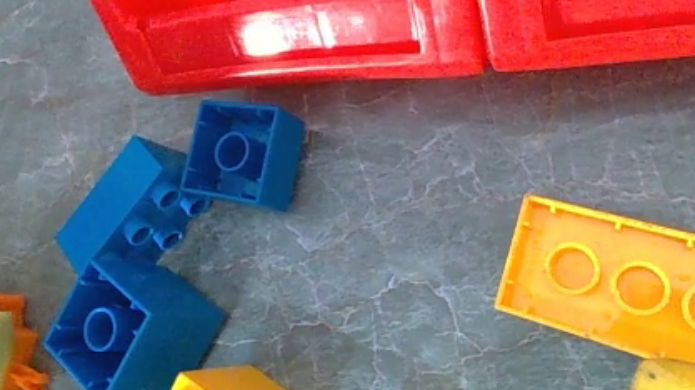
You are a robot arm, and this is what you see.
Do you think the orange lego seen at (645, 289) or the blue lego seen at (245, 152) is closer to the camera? The orange lego.
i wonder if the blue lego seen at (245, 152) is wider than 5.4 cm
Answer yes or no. No.
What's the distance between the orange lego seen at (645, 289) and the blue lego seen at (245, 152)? 12.5 cm.
